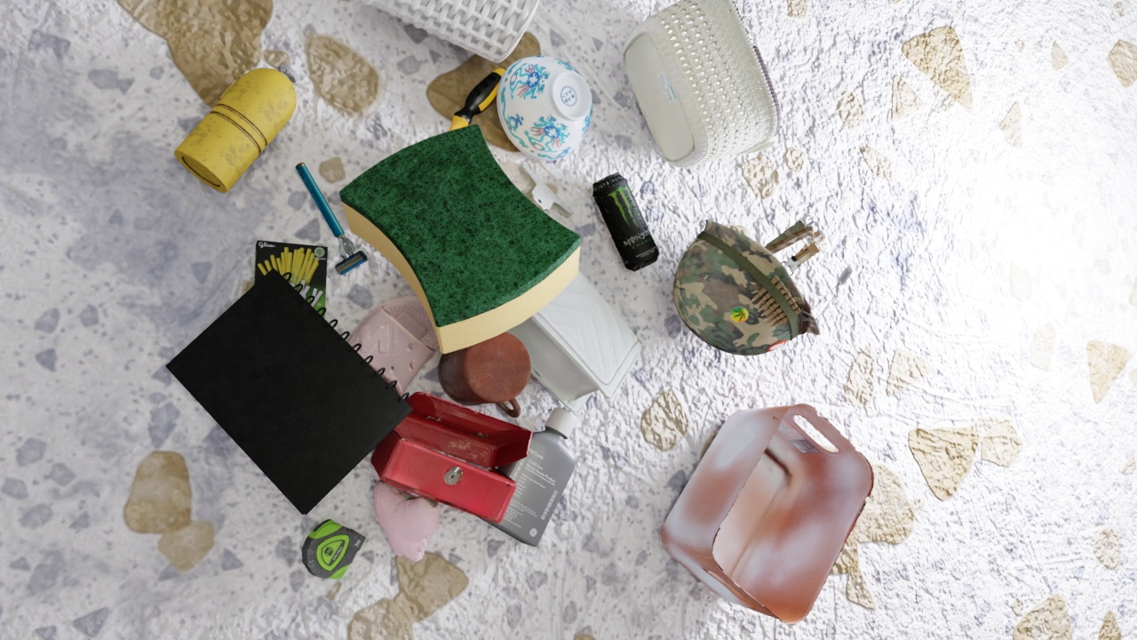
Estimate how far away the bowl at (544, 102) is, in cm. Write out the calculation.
Edges: (544, 56), (544, 161)
Actual size ≈ 14.2 cm
Size in the image = 161 - 56 = 105 px
Focal length ≈ 820 px
Depth = focal length * actual size / size in the image = 820 * 14.2 / 105 = 110.9 cm
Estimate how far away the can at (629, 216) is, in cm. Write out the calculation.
Edges: (604, 177), (645, 266)
Actual size ≈ 13.8 cm
Size in the image = sqrt((645 - 604)^2 + (266 - 177)^2) = 98 px
Depth = focal length * actual size / size in the image = 820 * 13.8 / 98 = 115.5 cm
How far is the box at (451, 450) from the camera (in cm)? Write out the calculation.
Edges: (376, 446), (513, 495)
Actual size ≈ 17.4 cm
Size in the image = sqrt((513 - 376)^2 + (495 - 446)^2) = 145 px
Depth = focal length * actual size / size in the image = 820 * 17.4 / 145 = 98.4 cm
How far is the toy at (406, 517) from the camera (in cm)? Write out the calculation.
Edges: (372, 497), (438, 522)
Actual size ≈ 8.4 cm
Size in the image = sqrt((438 - 372)^2 + (522 - 497)^2) = 71 px
Depth = focal length * actual size / size in the image = 820 * 8.4 / 71 = 97.0 cm
